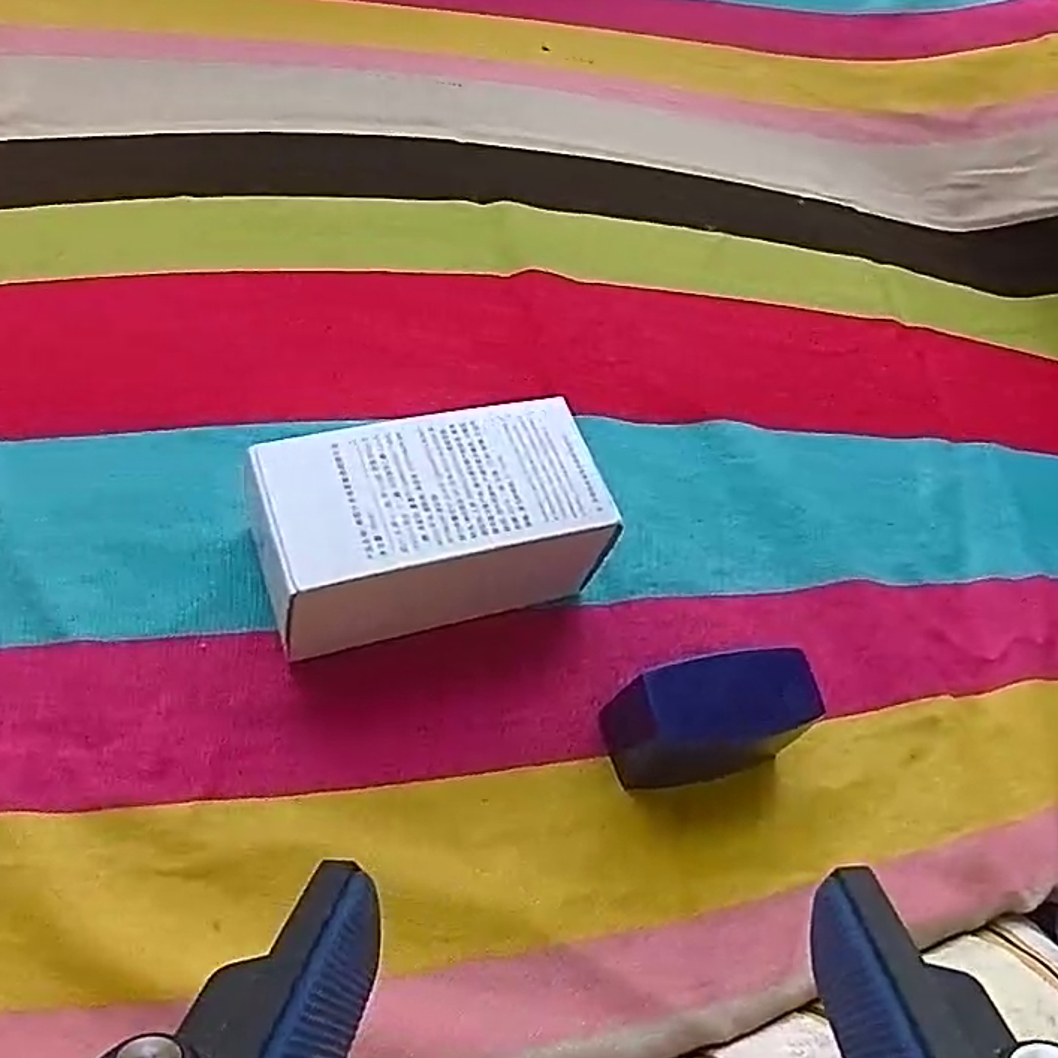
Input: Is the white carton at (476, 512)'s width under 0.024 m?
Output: Nope.
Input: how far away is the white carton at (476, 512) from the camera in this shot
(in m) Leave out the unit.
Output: 0.212
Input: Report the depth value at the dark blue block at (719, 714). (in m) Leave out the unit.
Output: 0.220
